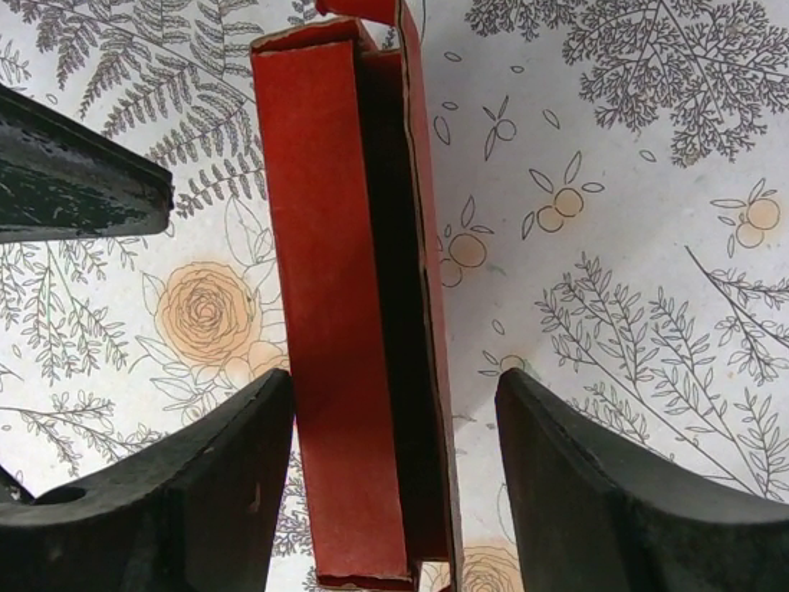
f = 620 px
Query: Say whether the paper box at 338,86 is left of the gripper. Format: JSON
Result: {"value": true}
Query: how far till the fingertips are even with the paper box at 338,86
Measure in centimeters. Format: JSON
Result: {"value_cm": 3.6}
